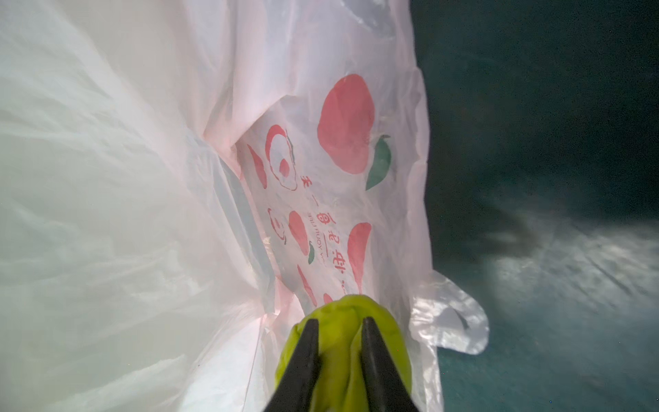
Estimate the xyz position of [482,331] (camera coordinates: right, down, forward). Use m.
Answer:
(0.083, 0.071, 0.132)

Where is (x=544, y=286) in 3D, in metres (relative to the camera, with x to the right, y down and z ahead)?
(0.088, 0.035, 0.098)

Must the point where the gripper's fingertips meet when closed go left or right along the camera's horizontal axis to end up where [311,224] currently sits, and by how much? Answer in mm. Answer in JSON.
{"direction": "left", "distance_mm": 27}

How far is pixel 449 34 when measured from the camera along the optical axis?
0.09 meters

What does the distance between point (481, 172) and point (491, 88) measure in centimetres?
3.2

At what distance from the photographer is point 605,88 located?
66 mm

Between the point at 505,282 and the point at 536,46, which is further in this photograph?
the point at 505,282

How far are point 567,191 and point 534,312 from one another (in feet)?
0.19

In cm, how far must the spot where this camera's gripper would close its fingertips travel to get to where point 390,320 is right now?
2.6

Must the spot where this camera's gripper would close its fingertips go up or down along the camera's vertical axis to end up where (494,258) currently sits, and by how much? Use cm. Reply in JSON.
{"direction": "up", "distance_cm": 2.4}

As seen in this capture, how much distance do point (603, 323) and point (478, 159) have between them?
74 millimetres

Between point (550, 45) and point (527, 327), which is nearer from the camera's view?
point (550, 45)

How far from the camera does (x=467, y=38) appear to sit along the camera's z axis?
0.09 meters

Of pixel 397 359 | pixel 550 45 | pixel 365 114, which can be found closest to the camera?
pixel 550 45

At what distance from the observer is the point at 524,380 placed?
12.3cm

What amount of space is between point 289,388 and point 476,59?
121mm

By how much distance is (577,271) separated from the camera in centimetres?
8.7

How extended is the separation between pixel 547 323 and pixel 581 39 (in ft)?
0.34

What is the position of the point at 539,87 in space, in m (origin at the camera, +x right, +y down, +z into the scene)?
(0.067, -0.035, 0.077)

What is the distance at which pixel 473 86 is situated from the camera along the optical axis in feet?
0.30

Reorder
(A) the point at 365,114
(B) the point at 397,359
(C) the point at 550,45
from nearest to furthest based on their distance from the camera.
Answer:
(C) the point at 550,45 < (B) the point at 397,359 < (A) the point at 365,114

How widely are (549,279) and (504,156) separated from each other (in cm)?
5.3

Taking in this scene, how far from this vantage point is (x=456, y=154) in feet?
0.35

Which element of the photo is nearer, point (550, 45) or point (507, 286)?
point (550, 45)

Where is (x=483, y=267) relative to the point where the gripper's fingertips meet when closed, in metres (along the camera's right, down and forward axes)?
(0.075, -0.018, 0.022)

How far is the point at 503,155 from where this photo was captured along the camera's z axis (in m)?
0.09

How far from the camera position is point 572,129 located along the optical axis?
74 mm
